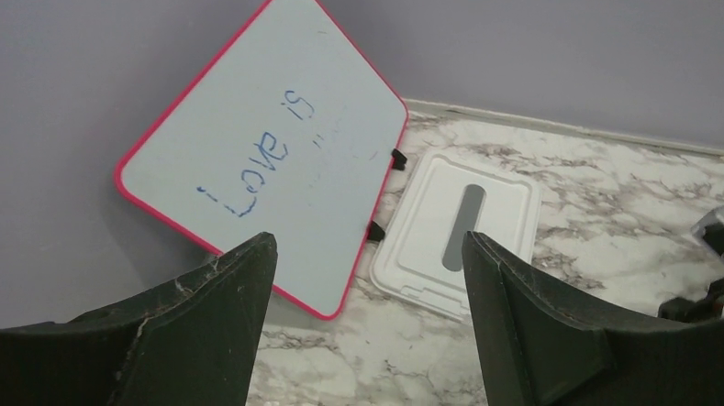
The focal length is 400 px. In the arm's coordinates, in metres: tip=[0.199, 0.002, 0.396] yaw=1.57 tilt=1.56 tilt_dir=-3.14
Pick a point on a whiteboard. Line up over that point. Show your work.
Whiteboard: pixel (261, 158)
Spot straight below the gripper: below the picture
Offset right in the picture ≈ -0.129 m
Offset up in the picture ≈ 0.252 m
Picture right, in the arm's axes = (cos(yaw), sin(yaw)) = (cos(1.57), sin(1.57)) = (0.001, 1.000)
Picture up, in the arm's axes = (-sin(yaw), cos(yaw)) = (-1.000, 0.001)
Move = offset right × picture right + offset up × picture up = -0.129 × (0.001, 1.000) + 0.252 × (-1.000, 0.001) = (-0.252, -0.129) m
New position = tip + move = (0.199, 0.002) + (-0.252, -0.129) = (-0.053, -0.127) m
Distance to move = √((-0.252)² + (-0.129)²) = 0.283 m
Lined up already (within 0.02 m)? 0.283 ≥ 0.02, so no
